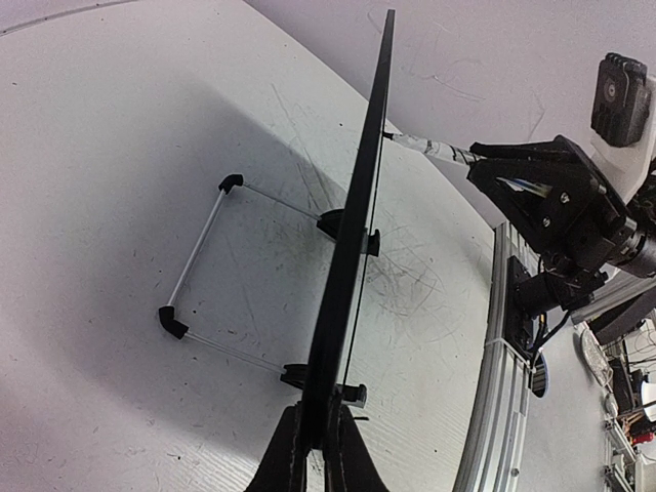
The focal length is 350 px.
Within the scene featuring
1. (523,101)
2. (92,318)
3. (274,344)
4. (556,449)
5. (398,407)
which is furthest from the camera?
(523,101)

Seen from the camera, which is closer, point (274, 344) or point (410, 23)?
point (274, 344)

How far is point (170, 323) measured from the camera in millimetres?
226

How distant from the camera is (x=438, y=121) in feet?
1.911

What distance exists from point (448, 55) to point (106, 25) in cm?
52.7

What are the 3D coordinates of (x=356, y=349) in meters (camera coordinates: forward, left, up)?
(0.307, -0.034, -0.100)

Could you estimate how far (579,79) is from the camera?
426 mm

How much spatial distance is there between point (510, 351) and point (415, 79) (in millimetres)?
470

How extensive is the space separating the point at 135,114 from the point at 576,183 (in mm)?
373

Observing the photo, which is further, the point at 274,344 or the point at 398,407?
the point at 398,407

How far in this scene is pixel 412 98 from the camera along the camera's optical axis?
580 millimetres

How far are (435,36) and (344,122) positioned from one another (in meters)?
0.232

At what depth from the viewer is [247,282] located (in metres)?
0.281

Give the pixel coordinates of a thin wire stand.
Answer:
(189, 263)

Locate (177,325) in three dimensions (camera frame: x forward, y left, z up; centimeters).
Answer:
(22.8, 10.0, -6.1)

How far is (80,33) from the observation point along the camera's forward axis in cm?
30.4

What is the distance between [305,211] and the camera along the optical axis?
0.359 meters

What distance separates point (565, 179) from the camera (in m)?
0.176
